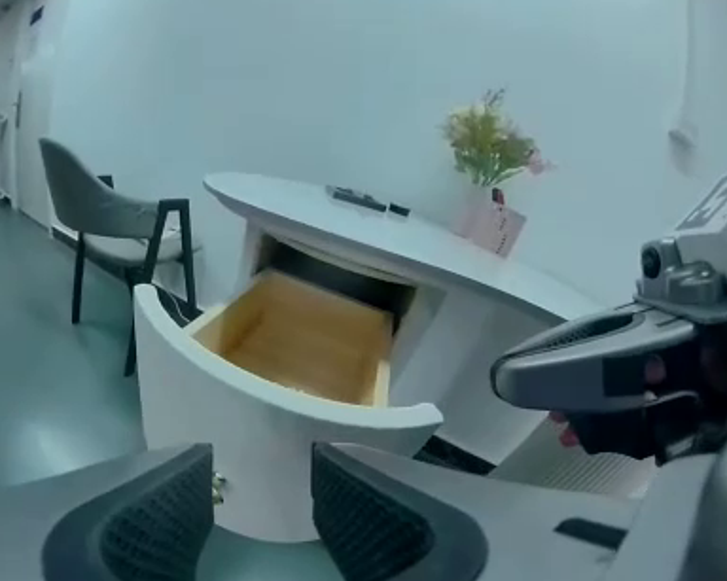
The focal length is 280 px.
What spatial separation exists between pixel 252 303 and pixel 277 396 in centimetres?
29.5

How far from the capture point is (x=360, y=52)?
2.488 feet

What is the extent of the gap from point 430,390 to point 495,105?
87.4cm

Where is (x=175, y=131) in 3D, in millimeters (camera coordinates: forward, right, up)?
(934, -734, 694)

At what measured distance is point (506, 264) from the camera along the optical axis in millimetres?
602

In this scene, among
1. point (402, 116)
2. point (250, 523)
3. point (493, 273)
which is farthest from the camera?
point (402, 116)

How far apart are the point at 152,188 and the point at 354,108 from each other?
0.958m

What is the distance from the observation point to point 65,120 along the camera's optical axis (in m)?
1.013

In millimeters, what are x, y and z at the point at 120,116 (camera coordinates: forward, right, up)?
(952, -1118, 914)

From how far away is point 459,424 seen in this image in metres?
1.053

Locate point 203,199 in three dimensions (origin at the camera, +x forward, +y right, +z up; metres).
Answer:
(0.978, -0.606, 0.373)

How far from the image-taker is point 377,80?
78.0 centimetres

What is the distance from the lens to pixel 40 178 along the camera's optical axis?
3.966ft

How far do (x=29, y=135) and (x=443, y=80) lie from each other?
292.3cm

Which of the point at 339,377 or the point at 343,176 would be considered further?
the point at 343,176

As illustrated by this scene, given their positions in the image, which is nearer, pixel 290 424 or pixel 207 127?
pixel 290 424

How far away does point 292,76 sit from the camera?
0.810 m

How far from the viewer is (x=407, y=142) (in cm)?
82.2

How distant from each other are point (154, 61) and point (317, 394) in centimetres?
149.6

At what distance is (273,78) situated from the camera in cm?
81.9

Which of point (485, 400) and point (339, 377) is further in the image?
point (485, 400)

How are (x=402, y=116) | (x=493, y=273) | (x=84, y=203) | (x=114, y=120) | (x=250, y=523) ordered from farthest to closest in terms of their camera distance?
1. (x=114, y=120)
2. (x=402, y=116)
3. (x=84, y=203)
4. (x=493, y=273)
5. (x=250, y=523)

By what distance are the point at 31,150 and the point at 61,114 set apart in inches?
27.79
